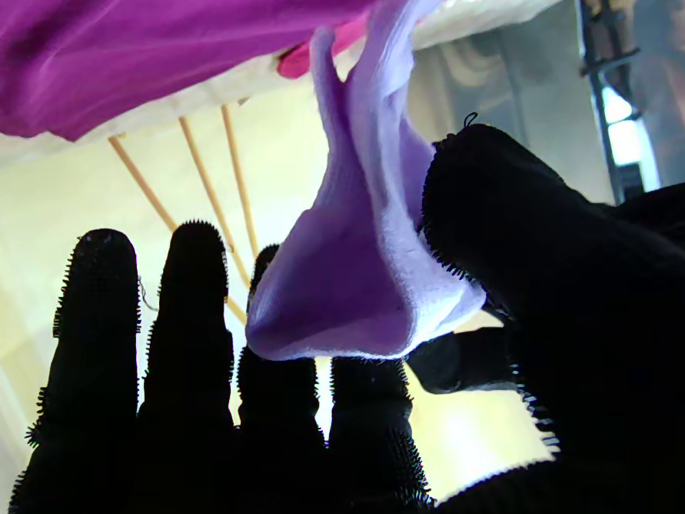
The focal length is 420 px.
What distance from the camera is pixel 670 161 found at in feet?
4.701

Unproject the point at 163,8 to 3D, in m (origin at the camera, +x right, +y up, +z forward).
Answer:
(-0.111, 0.155, 0.247)

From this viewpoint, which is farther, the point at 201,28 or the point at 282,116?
the point at 282,116

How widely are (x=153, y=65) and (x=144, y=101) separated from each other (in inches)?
2.99

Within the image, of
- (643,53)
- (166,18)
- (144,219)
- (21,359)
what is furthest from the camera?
(643,53)

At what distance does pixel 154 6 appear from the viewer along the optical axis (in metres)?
0.241

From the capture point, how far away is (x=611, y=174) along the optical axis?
1.014 metres

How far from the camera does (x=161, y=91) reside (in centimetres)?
37.3

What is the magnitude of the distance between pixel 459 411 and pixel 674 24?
4.772 ft

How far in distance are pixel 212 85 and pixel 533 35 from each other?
2.336 feet

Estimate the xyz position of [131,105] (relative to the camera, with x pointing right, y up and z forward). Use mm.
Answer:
(-201, 145, 374)

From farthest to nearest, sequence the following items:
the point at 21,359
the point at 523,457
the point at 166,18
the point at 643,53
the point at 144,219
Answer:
1. the point at 643,53
2. the point at 523,457
3. the point at 144,219
4. the point at 21,359
5. the point at 166,18

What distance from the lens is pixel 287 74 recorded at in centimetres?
49.7

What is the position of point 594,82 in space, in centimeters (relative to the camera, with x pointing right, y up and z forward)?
(52.5, 36.9, 97.6)

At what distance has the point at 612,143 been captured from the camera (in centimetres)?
100.9

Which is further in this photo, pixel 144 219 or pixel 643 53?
pixel 643 53

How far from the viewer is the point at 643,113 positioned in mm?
1373

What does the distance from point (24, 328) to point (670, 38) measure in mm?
1872

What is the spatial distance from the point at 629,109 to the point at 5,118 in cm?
153.2

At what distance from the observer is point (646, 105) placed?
1.385m

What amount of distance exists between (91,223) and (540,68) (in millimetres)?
893

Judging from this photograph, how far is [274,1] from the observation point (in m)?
0.304
